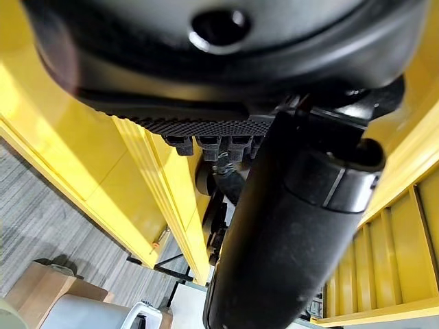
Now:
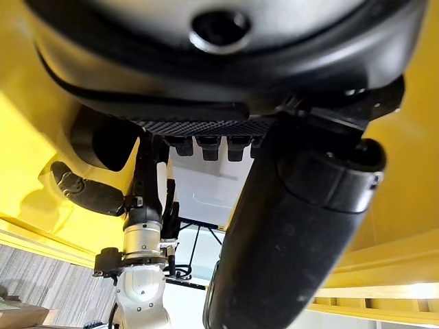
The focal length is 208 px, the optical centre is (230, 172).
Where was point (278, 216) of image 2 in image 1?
on the gripper
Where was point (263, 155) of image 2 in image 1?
on the gripper
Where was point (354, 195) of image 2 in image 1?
on the gripper
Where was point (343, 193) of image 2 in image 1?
on the gripper
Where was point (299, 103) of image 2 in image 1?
on the gripper
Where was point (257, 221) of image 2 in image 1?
on the gripper
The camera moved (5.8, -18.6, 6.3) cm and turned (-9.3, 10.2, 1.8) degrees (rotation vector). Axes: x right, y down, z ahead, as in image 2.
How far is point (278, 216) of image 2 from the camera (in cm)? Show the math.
Match in image 1: it moves with the camera, so can't triangulate
Depth by eye ≈ 7.1 cm
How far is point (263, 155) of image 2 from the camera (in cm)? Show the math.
Match in image 1: it moves with the camera, so can't triangulate
Depth by eye ≈ 7.4 cm
